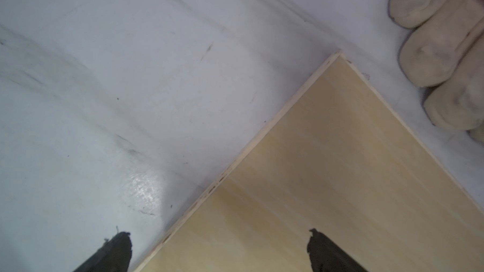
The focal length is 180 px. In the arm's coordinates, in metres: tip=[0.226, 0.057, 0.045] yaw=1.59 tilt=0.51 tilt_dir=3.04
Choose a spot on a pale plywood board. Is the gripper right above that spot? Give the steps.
Pale plywood board: pixel (338, 172)
Going straight down, the gripper lands at: (220, 218)
Gap right in the picture ~ 0.086 m
Gap up in the picture ~ 0.028 m
Picture right, in the arm's axes = (cos(yaw), sin(yaw)) = (cos(1.59), sin(1.59)) = (-0.019, 1.000)
Picture up, in the arm's axes = (-sin(yaw), cos(yaw)) = (-1.000, -0.019)
Move = gap right * picture right + gap up * picture up = 0.086 * (-0.019, 1.000) + 0.028 * (-1.000, -0.019) = (-0.030, 0.085) m
New position = tip + move = (0.226, 0.057) + (-0.030, 0.085) = (0.196, 0.142) m
Distance to move = sqrt((-0.030)**2 + 0.085**2) = 0.090 m
Lined up (within 0.02 m)? 0.090 >= 0.02, so no
